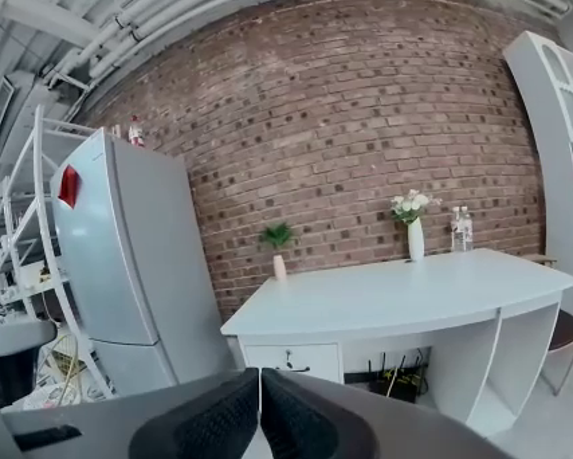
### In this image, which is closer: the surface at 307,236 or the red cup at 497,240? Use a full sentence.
I don't see the red cup anywhere in the frame.

### Give a pixel on the desk, and its distance along the optical axis in cm.
404,294, 59.4 centimeters

### Can you tell how far the surface at 415,338 is from the camera? Use a full sentence.
The estimated depth of the surface at 415,338 from the camera is 94.5 centimeters.

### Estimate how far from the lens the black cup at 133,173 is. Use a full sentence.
This image doesn't seem to have a black cup in it.

### From the camera, how far is the surface at 214,138? Use a full sentence.
The depth of the surface at 214,138 is 113.9 centimeters.

